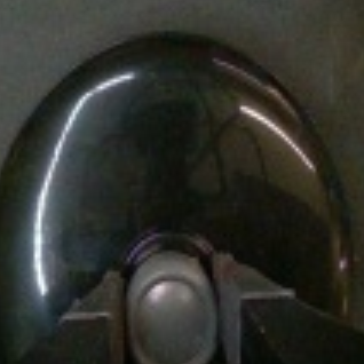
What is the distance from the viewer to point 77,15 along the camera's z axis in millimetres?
182

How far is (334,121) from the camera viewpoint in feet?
0.61

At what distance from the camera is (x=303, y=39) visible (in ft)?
0.61

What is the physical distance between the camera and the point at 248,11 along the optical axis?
0.18m

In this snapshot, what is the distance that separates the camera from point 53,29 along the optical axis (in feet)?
0.60

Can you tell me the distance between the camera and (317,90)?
186 millimetres
